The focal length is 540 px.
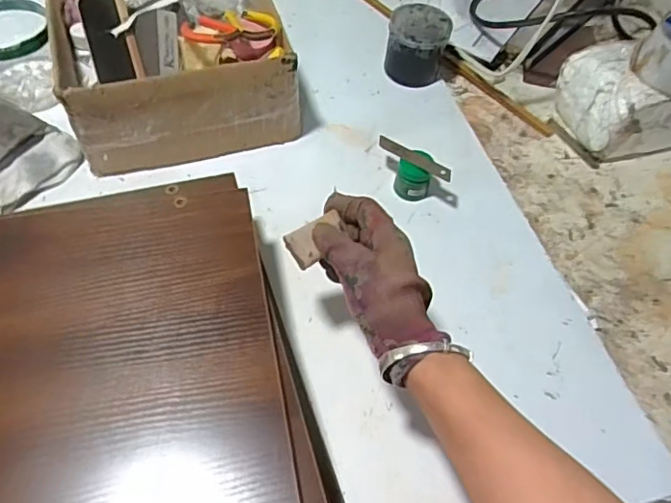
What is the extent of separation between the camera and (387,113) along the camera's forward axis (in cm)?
73.2

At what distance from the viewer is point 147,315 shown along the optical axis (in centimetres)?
42.0

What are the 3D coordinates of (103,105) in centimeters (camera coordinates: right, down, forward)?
(-23.3, -14.7, 54.2)

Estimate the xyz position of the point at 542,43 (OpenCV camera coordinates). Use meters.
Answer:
(0.323, -0.325, 0.850)

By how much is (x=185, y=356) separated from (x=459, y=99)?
0.565m

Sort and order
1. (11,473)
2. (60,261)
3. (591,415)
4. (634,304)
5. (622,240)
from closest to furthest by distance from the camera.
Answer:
(11,473), (60,261), (591,415), (634,304), (622,240)

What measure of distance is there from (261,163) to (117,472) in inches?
15.63

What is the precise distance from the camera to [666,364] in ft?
1.744

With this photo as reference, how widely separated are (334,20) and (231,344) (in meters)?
0.624

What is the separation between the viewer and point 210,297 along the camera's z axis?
0.431 m

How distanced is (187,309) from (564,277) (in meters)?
0.410

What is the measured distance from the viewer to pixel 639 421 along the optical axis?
0.496 meters

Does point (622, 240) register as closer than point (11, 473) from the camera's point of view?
No

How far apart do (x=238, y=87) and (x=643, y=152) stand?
21.58 inches

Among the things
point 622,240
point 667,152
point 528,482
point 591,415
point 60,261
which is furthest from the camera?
point 667,152

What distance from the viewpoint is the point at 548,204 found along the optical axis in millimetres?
677

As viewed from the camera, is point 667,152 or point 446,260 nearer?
point 446,260

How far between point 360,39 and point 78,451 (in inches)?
27.00

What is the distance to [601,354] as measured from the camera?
0.539 m

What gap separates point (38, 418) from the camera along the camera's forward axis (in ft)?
1.208

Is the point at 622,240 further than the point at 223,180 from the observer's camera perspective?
Yes

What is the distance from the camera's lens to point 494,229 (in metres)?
0.621

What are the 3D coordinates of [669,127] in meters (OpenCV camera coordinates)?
(0.431, -0.160, 0.702)
